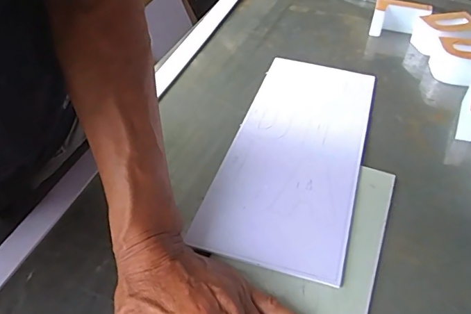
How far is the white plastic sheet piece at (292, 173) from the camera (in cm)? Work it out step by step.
Edge pixels: (302, 61), (261, 266)
True size ≈ 23.5 cm
Size in the image = sqrt((302 - 261)^2 + (266 - 61)^2) = 209 px
Focal length ≈ 430 px
Depth = focal length * true size / size in the image = 430 * 23.5 / 209 = 48.3 cm
